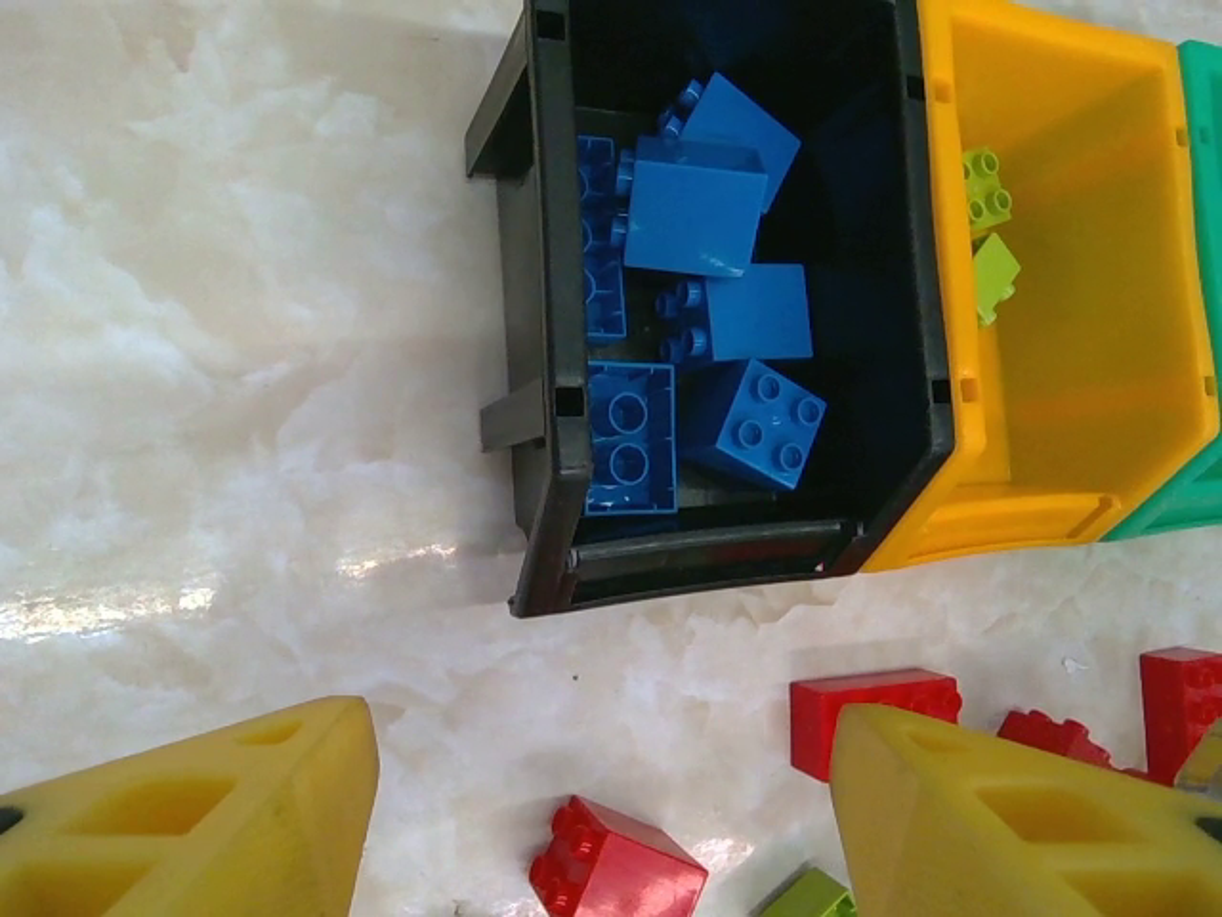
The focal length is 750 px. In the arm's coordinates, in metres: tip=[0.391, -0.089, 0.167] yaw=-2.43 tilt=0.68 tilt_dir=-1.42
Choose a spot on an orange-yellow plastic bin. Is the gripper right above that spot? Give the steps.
Orange-yellow plastic bin: pixel (1089, 287)
Going straight down, the gripper lands at: (411, 623)
Offset right in the image: about 0.245 m
Offset up in the image: about 0.123 m
Image right, in the arm's axes = (cos(yaw), sin(yaw)) = (cos(-2.43), sin(-2.43)) = (-0.757, -0.653)
Image up, in the arm's axes = (-sin(yaw), cos(yaw)) = (0.653, -0.757)
Move = offset right * image right + offset up * image up = 0.245 * (-0.757, -0.653) + 0.123 * (0.653, -0.757) = (-0.105, -0.253) m
Goal = tip + move = (0.391, -0.089) + (-0.105, -0.253) = (0.286, -0.342) m
Distance to move = sqrt((-0.105)^2 + (-0.253)^2) = 0.274 m
Lined up (within 0.02 m)? 0.274 >= 0.02, so no
